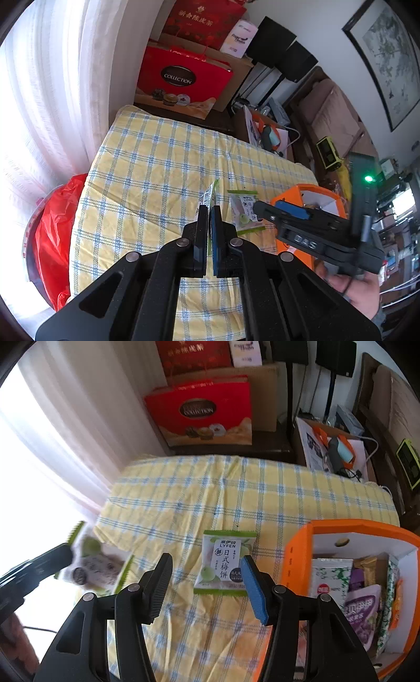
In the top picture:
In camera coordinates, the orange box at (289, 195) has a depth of 272 millimetres.
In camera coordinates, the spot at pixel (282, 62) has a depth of 686 millimetres.
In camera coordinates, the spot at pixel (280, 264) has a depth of 61 millimetres.
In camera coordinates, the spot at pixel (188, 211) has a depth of 235 millimetres.
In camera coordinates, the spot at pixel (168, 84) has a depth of 483 millimetres.
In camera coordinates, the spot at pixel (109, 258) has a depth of 153 millimetres.
